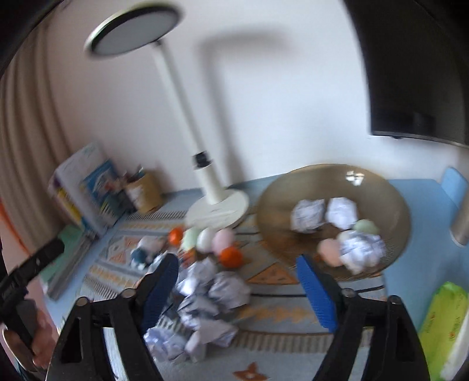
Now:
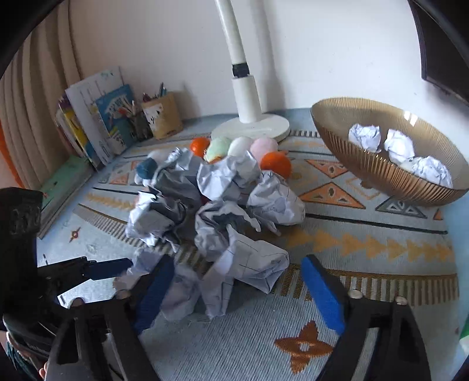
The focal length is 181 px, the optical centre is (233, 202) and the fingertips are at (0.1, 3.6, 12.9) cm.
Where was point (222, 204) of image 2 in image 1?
[194, 300]
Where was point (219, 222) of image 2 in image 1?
[193, 311]
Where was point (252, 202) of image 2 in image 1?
[212, 296]
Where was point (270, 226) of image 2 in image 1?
[224, 310]
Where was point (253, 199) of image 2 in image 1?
[211, 294]
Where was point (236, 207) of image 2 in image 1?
[202, 300]
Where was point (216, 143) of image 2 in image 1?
[188, 234]
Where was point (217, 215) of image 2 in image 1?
[191, 307]
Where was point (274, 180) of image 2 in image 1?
[223, 280]
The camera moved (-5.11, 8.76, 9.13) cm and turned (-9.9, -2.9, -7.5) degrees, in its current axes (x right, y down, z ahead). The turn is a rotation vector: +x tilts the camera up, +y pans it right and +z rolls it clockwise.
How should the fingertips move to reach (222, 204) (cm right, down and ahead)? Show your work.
Match in image 1: (194, 300)
Lens distortion: too large to triangulate
Estimated depth ~ 16.0 cm
Right of the camera = (x - centre x) * depth / focal length = (222 - 233) * 16.0 / 181 = -1.0 cm
Down from the camera = (y - centre y) * depth / focal length = (204 - 202) * 16.0 / 181 = 0.2 cm
Offset = (right, down, depth) - fingertips = (-1.0, 0.2, 16.0) - (0.1, 3.6, 12.9) = (-1.1, -3.4, 3.1) cm
Between the fingers? no
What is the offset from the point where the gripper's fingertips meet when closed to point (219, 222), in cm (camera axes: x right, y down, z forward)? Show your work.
Match in image 1: (193, 311)
Lens distortion: too large to triangulate
Estimated depth ~ 15.7 cm
Right of the camera = (x - centre x) * depth / focal length = (219 - 233) * 15.7 / 181 = -1.2 cm
Down from the camera = (y - centre y) * depth / focal length = (222 - 202) * 15.7 / 181 = 1.7 cm
Offset = (right, down, depth) - fingertips = (-1.2, 1.7, 15.7) - (0.1, 3.6, 12.9) = (-1.3, -1.9, 2.8) cm
Between the fingers? no
